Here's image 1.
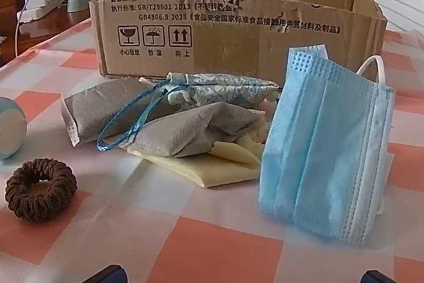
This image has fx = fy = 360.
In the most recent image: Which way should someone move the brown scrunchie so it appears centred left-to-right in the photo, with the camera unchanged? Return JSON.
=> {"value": "right"}
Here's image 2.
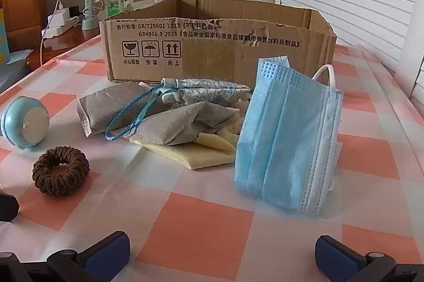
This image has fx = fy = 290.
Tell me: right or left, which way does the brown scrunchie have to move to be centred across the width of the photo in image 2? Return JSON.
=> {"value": "right"}
